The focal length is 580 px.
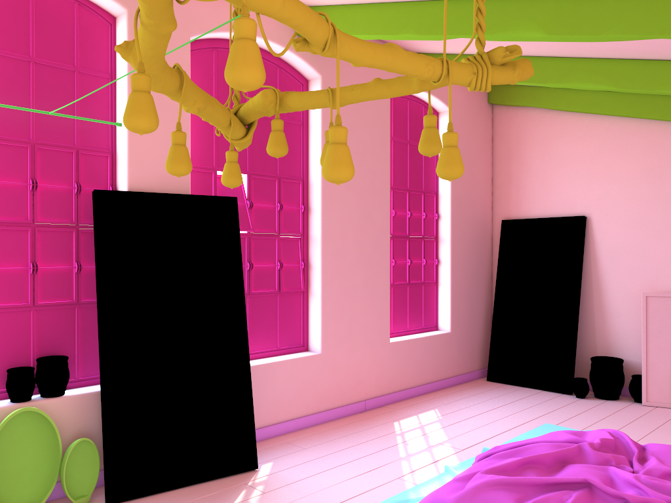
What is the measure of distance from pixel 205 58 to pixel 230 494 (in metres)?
3.65

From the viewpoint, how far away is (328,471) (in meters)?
4.59

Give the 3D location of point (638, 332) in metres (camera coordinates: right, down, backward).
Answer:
(3.61, 0.88, -6.92)

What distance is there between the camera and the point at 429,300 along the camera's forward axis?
759 centimetres

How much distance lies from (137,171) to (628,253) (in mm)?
5669

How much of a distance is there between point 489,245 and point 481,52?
6.19 meters

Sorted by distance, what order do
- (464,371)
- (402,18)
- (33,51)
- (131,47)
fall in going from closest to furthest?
(131,47)
(33,51)
(402,18)
(464,371)

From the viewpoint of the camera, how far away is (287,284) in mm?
5849

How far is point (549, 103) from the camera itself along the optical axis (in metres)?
7.54

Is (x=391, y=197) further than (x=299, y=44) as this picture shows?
Yes

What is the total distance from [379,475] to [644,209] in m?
4.65

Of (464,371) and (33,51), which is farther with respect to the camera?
(464,371)

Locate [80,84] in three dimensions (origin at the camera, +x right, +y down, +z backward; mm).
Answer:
(-1935, -1323, -4416)

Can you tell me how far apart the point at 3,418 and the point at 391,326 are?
14.1ft

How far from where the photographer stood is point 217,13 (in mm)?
5013

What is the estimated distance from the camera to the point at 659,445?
4007 mm

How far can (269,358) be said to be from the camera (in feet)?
18.5

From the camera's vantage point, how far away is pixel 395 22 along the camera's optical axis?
4.79 metres

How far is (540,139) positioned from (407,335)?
320 centimetres

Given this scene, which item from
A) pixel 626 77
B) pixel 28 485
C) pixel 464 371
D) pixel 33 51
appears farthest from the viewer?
pixel 464 371

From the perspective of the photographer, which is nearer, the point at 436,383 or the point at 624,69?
the point at 624,69

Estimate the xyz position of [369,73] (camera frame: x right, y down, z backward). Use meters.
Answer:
(0.37, -2.03, -6.40)

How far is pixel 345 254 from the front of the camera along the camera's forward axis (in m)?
6.15
